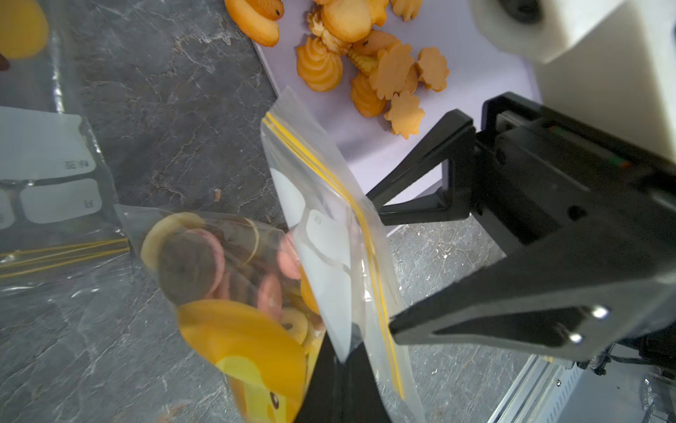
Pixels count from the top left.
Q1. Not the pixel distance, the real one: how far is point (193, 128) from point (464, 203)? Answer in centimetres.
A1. 18.9 cm.

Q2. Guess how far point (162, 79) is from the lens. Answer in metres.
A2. 0.156 m.

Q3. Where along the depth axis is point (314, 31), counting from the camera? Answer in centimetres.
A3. 18.5 cm.

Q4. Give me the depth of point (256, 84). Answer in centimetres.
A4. 18.3 cm.

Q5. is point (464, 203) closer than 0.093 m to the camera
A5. No.

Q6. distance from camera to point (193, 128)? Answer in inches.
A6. 6.4 in.

